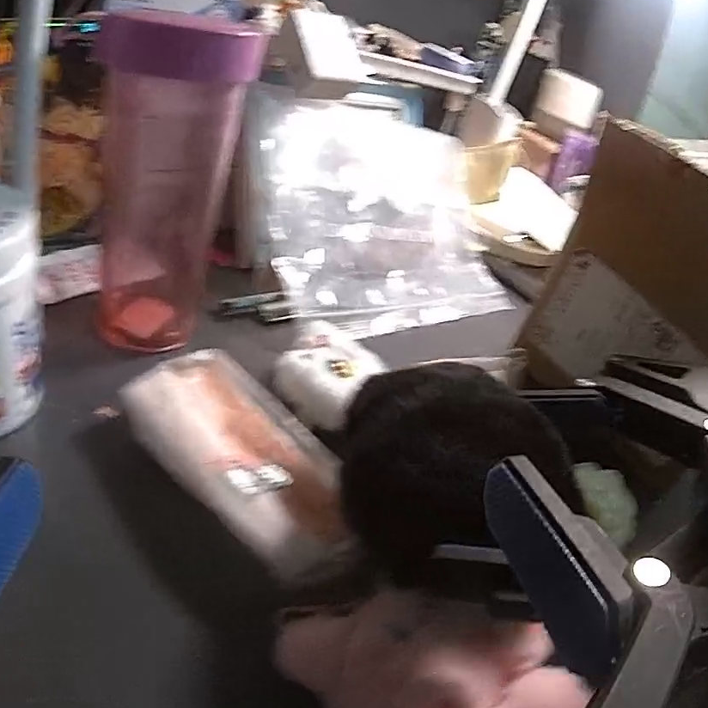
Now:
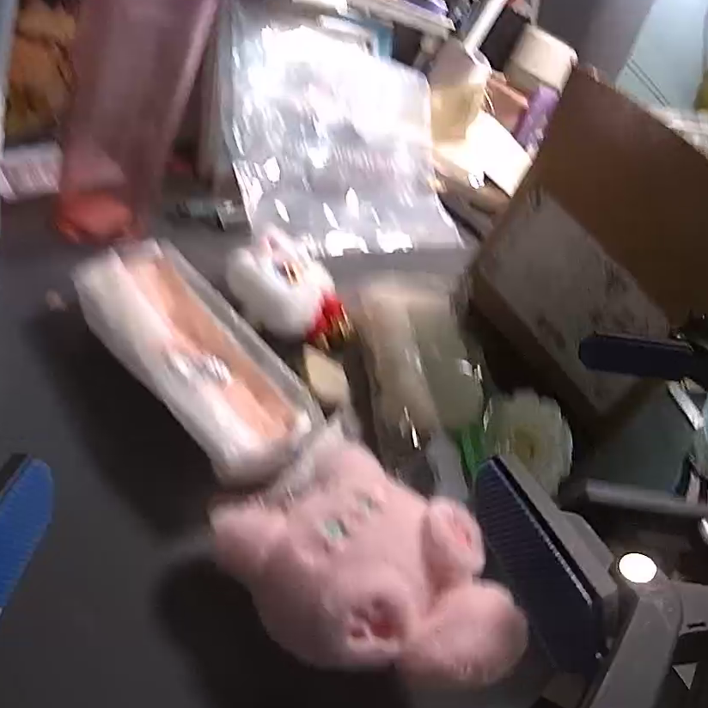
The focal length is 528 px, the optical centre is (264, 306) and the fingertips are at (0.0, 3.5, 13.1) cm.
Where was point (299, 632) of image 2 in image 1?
out of view
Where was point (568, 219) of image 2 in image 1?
[614, 278]
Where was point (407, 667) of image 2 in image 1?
out of view
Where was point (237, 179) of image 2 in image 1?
[279, 271]
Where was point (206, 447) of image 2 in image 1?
[267, 558]
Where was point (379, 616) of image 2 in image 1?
out of view
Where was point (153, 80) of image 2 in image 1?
[186, 176]
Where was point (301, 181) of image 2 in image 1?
[343, 263]
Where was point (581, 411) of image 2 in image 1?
[644, 470]
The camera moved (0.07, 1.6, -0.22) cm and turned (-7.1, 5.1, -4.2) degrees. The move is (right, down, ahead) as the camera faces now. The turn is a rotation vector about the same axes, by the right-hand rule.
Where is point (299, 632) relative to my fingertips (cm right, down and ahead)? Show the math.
Match in image 1: out of view, so can't triangulate
Estimated depth ≈ 13.1 cm
Right of the camera ≈ 1.0 cm
Down from the camera ≈ 9.4 cm
From the fingertips = (right, down, depth) − fingertips = (1.0, 9.4, 13.1) − (0.0, 3.5, 13.1) = (1.0, 5.9, 0.0) cm
If I closed now, would that point be between the fingertips? no
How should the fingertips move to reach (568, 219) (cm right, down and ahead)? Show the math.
Match in image 1: (614, 278)
Lens distortion: too large to triangulate
Estimated depth ≈ 27.0 cm
Right of the camera ≈ 17.9 cm
Down from the camera ≈ -5.1 cm
From the fingertips = (right, down, depth) − fingertips = (17.9, -5.1, 27.0) − (0.0, 3.5, 13.1) = (17.9, -8.6, 13.9) cm
If I closed now, would that point be between the fingertips? no
